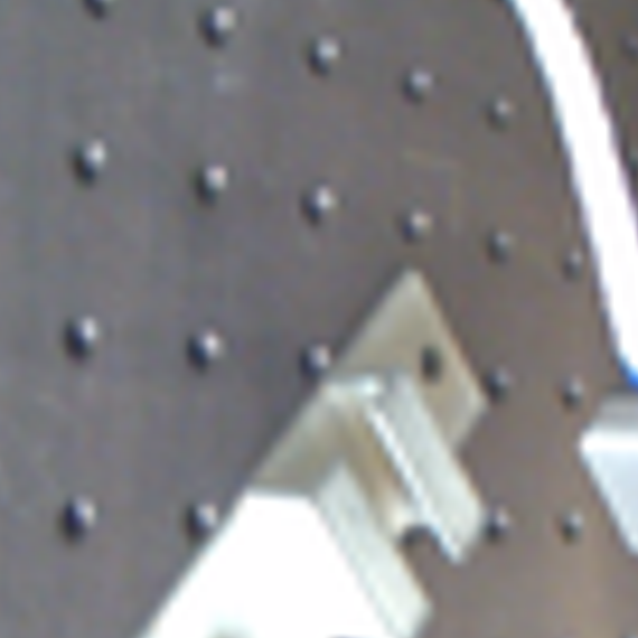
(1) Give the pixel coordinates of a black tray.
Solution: Not in this picture
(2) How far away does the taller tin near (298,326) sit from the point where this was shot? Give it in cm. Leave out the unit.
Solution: No taller tin visible
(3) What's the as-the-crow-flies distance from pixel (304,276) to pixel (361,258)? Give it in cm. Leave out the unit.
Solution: 1.4
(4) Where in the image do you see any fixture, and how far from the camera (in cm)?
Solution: (314,586), 18.8 cm
